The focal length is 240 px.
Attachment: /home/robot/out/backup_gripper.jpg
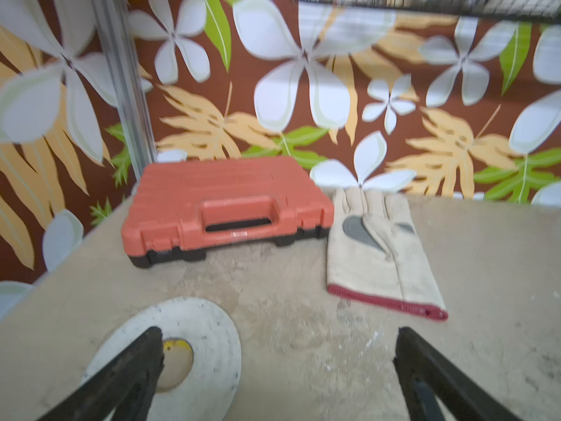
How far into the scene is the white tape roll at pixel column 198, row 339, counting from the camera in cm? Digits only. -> 21.4
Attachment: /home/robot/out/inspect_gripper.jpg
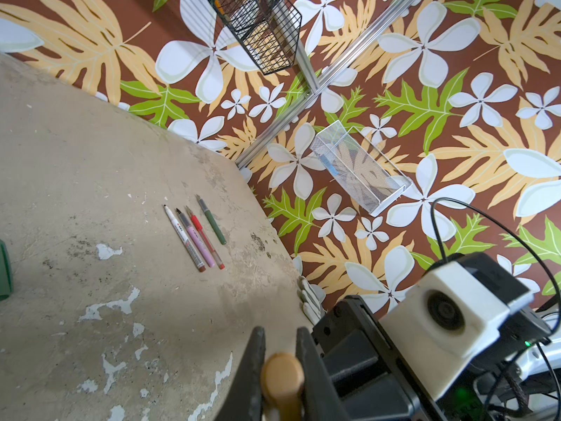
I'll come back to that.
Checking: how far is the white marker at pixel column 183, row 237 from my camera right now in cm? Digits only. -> 40.4
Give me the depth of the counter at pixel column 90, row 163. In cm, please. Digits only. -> 34.7
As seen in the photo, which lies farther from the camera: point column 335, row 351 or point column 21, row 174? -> point column 21, row 174
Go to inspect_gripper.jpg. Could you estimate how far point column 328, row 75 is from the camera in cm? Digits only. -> 81.7
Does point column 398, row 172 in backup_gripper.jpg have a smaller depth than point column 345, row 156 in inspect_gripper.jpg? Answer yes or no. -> Yes.
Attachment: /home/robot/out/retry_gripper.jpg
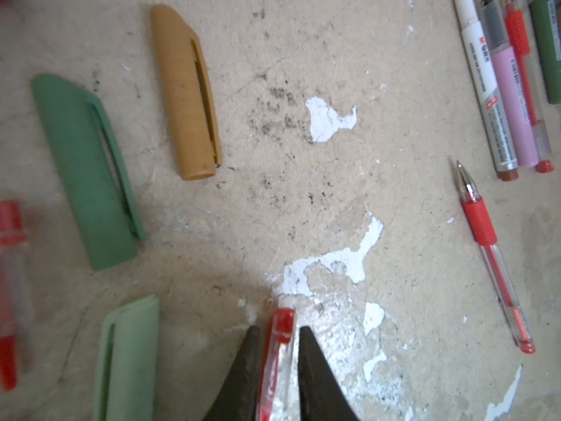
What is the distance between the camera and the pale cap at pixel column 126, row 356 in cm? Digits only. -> 7.4
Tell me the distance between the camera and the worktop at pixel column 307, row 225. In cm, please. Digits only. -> 11.1
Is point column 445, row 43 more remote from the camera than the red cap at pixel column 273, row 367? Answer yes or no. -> Yes.
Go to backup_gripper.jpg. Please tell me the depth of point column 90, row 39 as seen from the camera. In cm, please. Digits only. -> 35.0
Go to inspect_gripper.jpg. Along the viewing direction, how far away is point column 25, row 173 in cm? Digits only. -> 26.5
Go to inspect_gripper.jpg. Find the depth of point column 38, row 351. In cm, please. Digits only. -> 19.4
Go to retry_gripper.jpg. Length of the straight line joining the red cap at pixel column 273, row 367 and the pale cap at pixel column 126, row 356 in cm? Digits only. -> 5.5
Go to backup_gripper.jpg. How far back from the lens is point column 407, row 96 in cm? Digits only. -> 43.7
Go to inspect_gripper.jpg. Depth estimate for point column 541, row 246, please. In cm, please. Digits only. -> 57.6
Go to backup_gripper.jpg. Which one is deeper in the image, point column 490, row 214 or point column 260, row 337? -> point column 490, row 214
